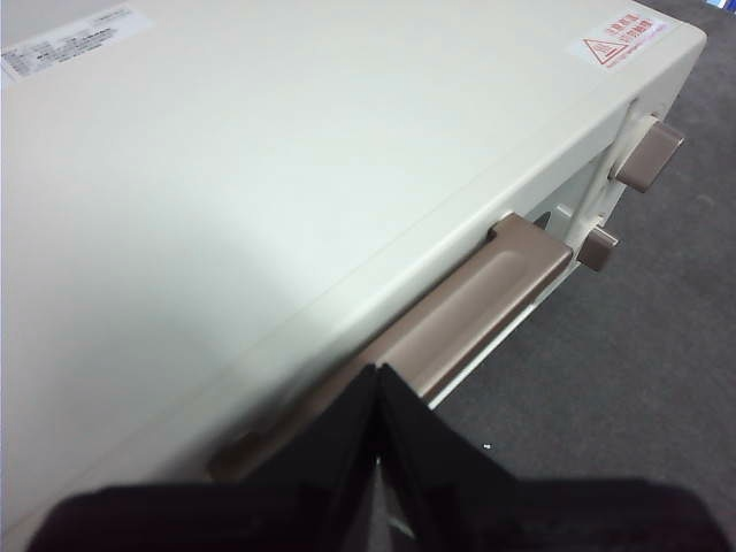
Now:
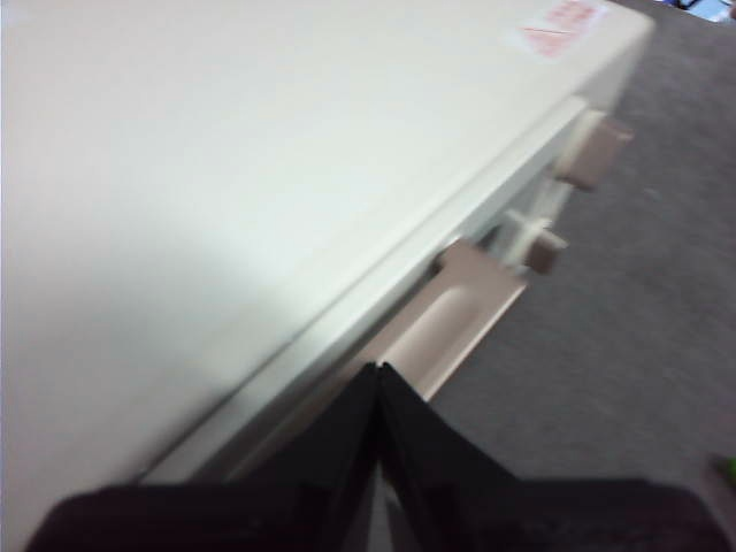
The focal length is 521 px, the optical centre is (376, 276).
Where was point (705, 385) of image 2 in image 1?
out of view
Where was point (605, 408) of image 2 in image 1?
[653, 403]
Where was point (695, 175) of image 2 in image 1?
out of view
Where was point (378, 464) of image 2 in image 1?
on the gripper
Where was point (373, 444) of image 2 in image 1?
on the gripper
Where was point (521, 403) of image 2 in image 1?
[570, 393]
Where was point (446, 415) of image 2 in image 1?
[498, 400]
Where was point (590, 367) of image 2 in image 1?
[639, 363]
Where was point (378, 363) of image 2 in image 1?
on the gripper
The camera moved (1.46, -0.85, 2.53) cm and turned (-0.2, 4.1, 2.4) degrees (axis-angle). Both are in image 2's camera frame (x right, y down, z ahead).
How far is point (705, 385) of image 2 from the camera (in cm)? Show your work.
Match in image 1: out of view, so can't triangulate
Depth by eye ≈ 33.5 cm
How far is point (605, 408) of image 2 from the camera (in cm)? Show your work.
Match in image 1: (653, 403)
Lens distortion: small
Without the rotation = (653, 403) rotated by (0.2, -4.1, -2.4) degrees = (611, 386)
Disparity in y = 386 − 408 = -22 px
Pixels from centre = 386 − 276 = 110 px
Depth = (focal length × move down − pixels from centre × move ahead) ÷ disparity = (521 × (-0.85) − 110 × 2.53) ÷ (-22) = (-442.85 − 278.3) ÷ (-22) = -721.15 ÷ (-22) = 32.8 cm
